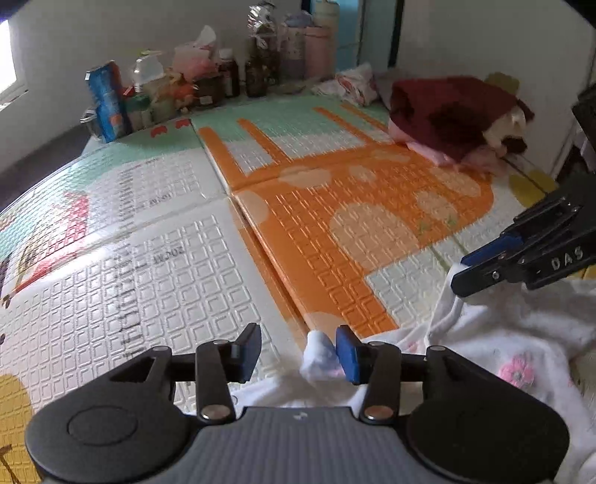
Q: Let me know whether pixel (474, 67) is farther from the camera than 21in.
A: yes
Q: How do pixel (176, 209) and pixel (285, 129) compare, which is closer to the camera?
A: pixel (176, 209)
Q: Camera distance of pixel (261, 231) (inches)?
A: approx. 9.5in
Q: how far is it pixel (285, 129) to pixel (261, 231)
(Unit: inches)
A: approx. 9.6in
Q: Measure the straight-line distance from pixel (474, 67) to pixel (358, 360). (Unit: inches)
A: approx. 70.3in
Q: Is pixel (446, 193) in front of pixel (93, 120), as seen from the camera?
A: yes
